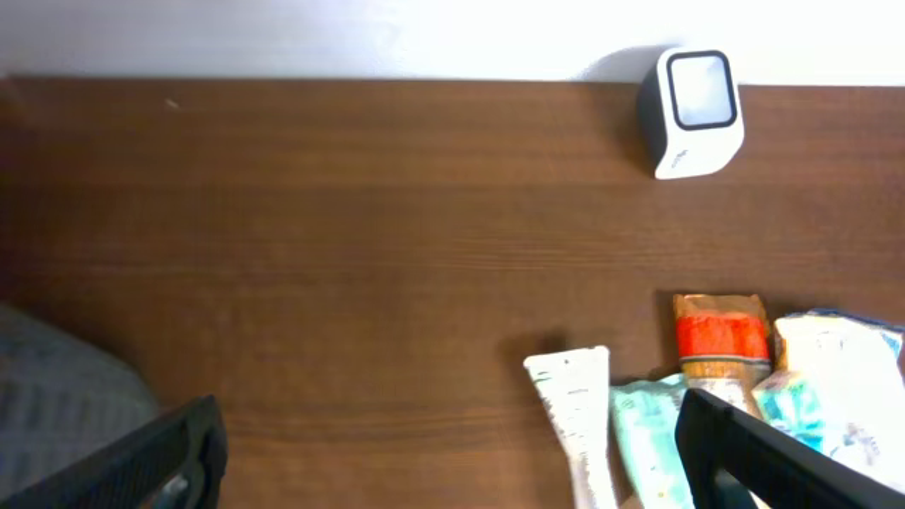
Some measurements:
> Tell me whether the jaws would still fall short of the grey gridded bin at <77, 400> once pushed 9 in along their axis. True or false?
False
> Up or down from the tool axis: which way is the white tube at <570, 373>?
Down
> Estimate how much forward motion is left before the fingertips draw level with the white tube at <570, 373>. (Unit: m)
0.256 m
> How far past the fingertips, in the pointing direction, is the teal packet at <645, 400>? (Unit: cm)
24.9 cm
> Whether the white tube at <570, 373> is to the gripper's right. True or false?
True
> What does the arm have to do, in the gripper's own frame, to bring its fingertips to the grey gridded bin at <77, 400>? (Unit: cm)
24.4 cm left, then 14.2 cm down, then 15.1 cm forward
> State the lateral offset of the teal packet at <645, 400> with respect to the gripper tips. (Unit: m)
0.176 m right
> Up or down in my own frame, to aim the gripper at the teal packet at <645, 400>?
Down
